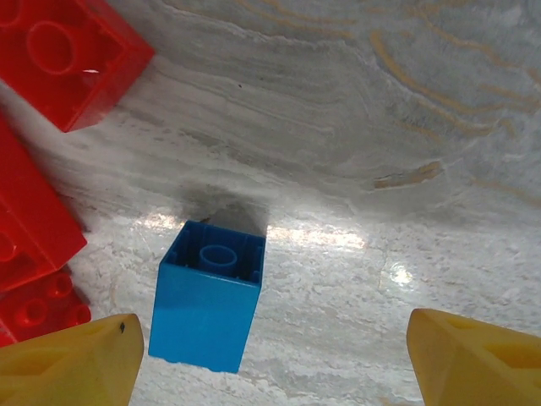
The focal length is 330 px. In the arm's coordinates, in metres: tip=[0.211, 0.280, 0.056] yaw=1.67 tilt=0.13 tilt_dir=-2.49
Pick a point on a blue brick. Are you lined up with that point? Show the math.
Blue brick: pixel (207, 309)
Spot straight below the gripper: (281, 258)
Error right in the image ≈ -0.021 m
Error up in the image ≈ -0.001 m
Image right, in the arm's axes = (cos(yaw), sin(yaw)) = (cos(1.67), sin(1.67)) = (-0.099, 0.995)
Image up, in the arm's axes = (-sin(yaw), cos(yaw)) = (-0.995, -0.099)
Move = error right * image right + error up * image up = -0.021 * (-0.099, 0.995) + (-0.001) * (-0.995, -0.099) = (0.003, -0.021) m
New position = tip + move = (0.211, 0.280) + (0.003, -0.021) = (0.214, 0.259) m
Distance to move = sqrt(0.003^2 + (-0.021)^2) = 0.021 m
Lined up (within 0.02 m)? 0.021 >= 0.02, so no
